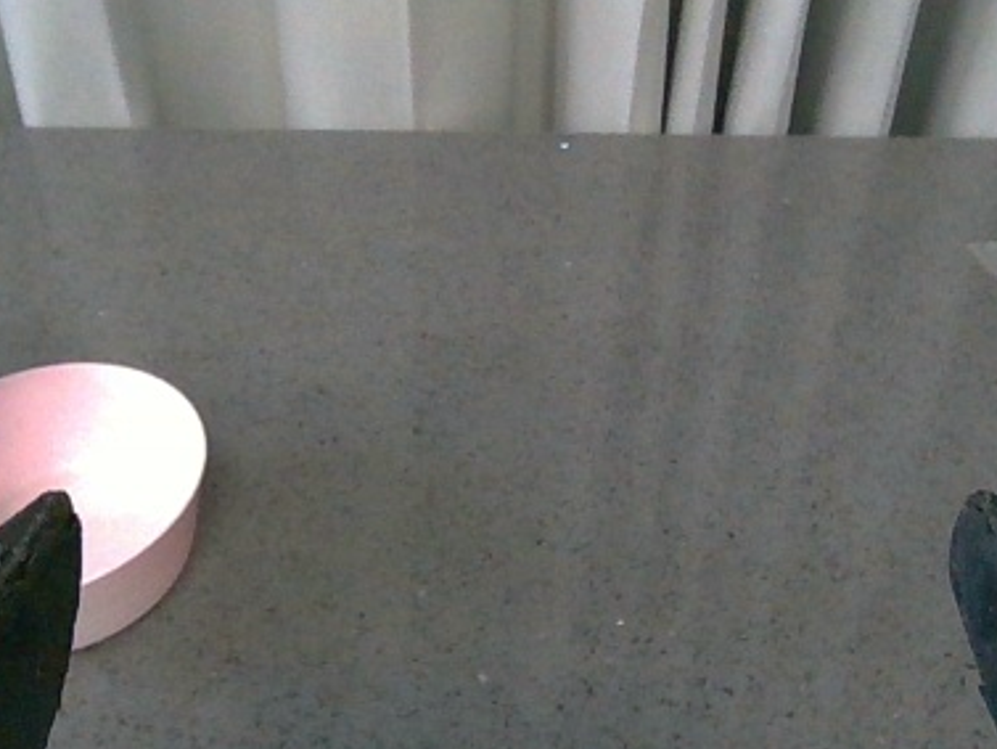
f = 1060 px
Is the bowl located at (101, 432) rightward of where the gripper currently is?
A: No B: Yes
A
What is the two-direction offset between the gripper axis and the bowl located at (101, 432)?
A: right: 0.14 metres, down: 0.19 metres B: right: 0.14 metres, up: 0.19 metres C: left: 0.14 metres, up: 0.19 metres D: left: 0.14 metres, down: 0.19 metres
D
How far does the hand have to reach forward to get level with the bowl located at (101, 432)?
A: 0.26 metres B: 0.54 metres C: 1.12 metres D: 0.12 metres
A
